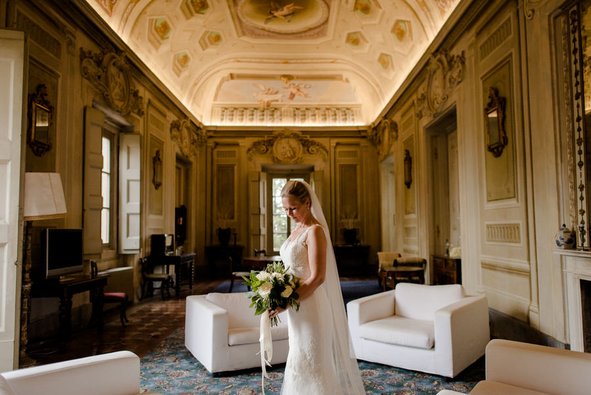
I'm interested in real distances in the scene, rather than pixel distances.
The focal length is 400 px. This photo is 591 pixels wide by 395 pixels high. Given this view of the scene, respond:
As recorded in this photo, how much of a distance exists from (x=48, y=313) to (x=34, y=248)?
832 mm

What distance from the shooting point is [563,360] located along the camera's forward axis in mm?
2131

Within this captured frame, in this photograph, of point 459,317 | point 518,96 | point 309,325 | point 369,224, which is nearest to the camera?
point 309,325

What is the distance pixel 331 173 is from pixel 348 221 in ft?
4.85

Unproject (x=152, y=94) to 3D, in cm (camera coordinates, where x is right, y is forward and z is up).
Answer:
(-288, 813, 208)

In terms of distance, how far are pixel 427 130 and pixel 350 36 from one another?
313 centimetres

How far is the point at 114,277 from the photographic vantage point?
241 inches

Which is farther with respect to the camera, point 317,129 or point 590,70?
point 317,129

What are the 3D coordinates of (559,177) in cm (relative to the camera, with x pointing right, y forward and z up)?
(240, 368, 19)

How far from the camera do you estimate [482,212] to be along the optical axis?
5.21 meters

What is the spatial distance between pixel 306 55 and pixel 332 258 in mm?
8412

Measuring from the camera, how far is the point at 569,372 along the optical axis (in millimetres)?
2104

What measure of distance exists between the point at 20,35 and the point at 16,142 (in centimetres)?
92

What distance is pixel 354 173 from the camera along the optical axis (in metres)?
12.0

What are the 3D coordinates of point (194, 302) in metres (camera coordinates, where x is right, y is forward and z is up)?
(-1.01, 4.01, -1.04)

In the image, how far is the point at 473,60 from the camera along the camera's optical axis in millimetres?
5426

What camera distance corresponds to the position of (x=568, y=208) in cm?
360

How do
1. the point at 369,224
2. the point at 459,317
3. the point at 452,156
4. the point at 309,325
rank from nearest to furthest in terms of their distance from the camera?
the point at 309,325 → the point at 459,317 → the point at 452,156 → the point at 369,224

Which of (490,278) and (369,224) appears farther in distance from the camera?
(369,224)

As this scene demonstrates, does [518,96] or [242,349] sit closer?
[242,349]

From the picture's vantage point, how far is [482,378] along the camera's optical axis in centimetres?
333

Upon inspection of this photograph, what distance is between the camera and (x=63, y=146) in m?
5.10

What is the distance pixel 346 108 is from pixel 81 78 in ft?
26.3
